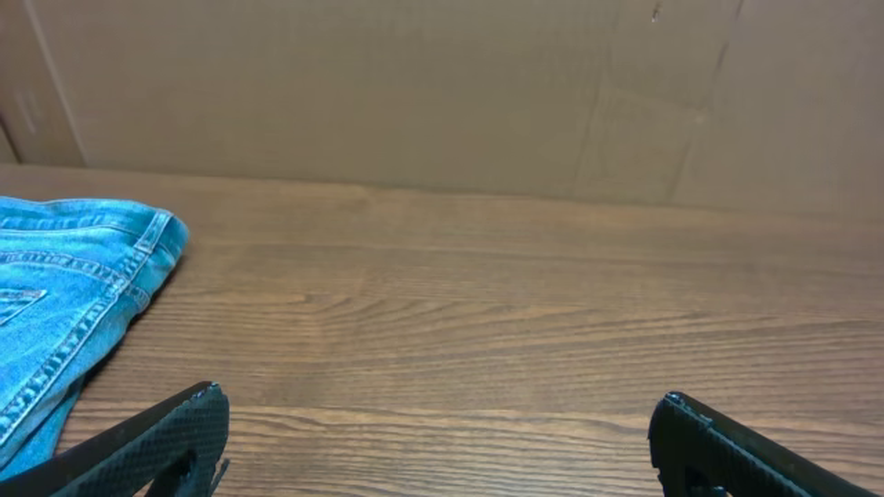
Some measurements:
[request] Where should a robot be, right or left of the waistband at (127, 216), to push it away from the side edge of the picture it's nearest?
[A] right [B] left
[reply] B
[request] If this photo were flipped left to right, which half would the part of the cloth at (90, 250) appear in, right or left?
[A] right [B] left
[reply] A
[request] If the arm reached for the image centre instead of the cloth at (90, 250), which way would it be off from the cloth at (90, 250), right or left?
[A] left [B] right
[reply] B
